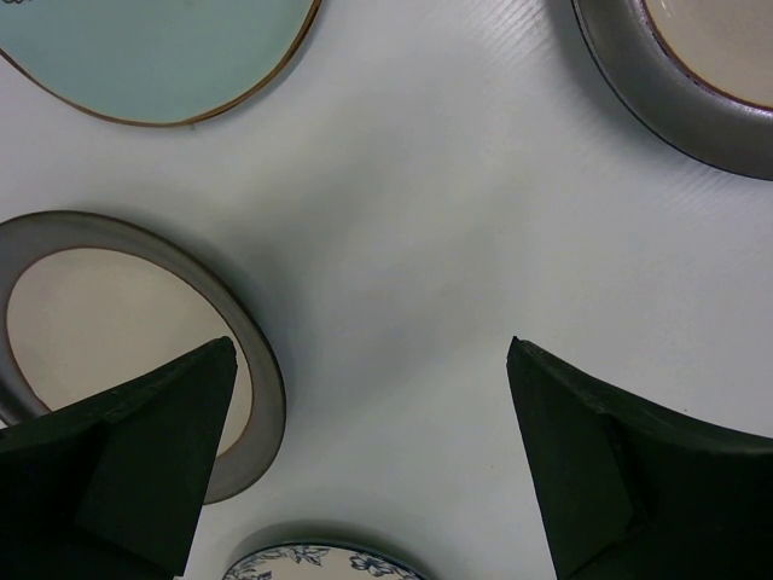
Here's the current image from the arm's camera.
Side offset from my fingertips to the blue-floral plate at pixel [291, 561], in millimetres? -> left by 76 millimetres
whats the distance gripper tips -> the grey-rimmed plate at pixel [33, 236]
Measure in millimetres. -> 239 millimetres
From where this photo was taken, how far away is the blue-floral plate at pixel [291, 561], in millimetres? -> 390 millimetres
